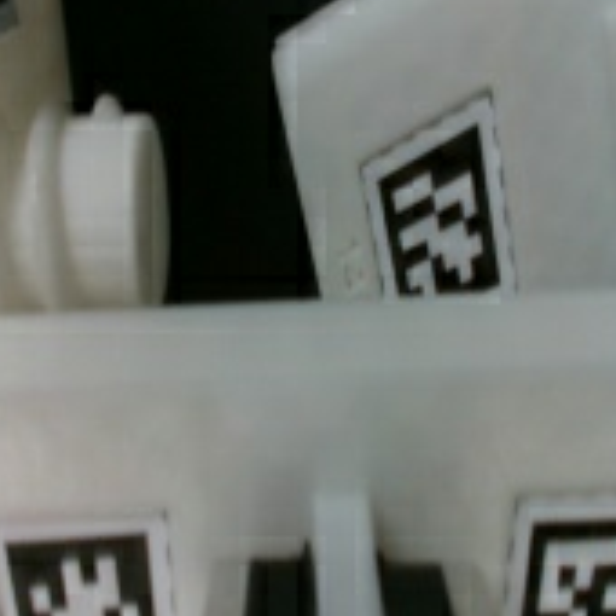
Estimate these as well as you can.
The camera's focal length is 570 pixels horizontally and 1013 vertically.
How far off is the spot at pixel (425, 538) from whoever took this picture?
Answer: about 7.5cm
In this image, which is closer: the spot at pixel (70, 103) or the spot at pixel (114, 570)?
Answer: the spot at pixel (114, 570)
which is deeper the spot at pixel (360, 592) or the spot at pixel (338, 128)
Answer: the spot at pixel (338, 128)
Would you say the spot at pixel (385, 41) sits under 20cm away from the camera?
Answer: yes
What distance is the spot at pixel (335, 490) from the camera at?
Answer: about 7.3cm
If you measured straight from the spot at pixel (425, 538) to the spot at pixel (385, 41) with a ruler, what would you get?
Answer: about 5.5cm
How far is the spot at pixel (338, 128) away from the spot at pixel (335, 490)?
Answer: about 5.0cm
